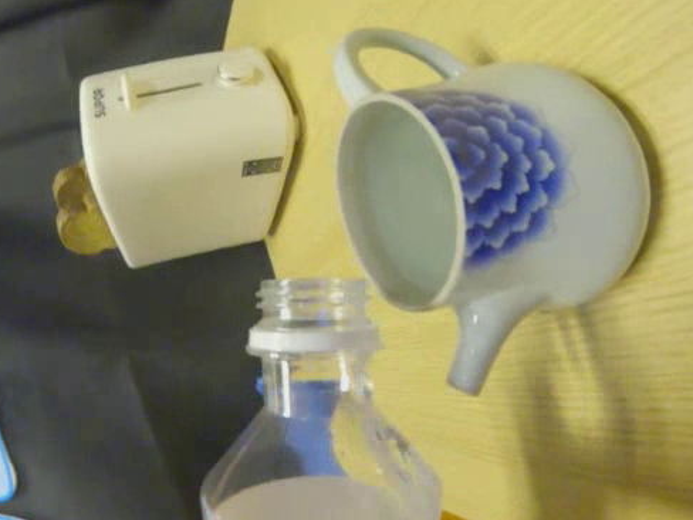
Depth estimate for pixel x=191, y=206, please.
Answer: It's about 14.8 inches away.
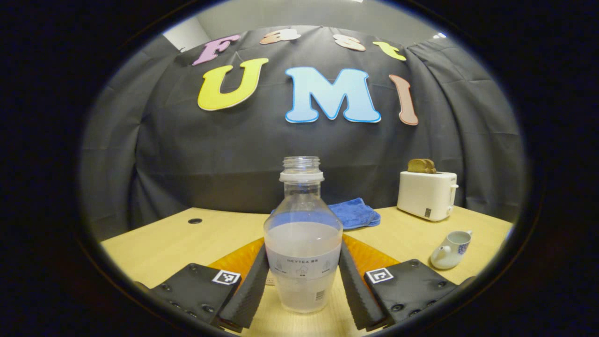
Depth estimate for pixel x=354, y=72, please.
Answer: It's about 19.5 inches away.
